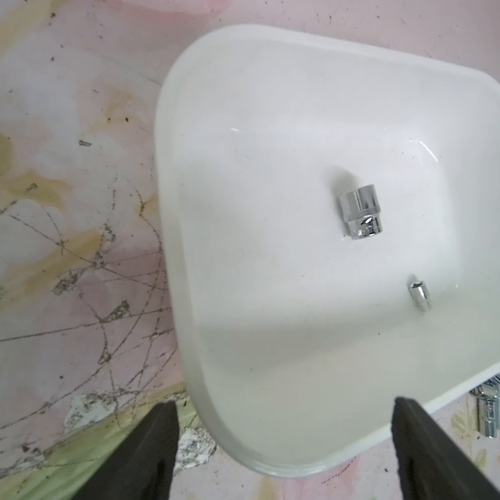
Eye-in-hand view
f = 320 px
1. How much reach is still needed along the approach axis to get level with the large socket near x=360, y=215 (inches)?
Approx. 5.2 in
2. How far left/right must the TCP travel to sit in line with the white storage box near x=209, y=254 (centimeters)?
Left: 4.1 cm
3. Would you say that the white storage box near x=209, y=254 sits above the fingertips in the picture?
Yes
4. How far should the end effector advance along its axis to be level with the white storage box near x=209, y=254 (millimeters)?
Approx. 89 mm
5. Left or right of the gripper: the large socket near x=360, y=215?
Right
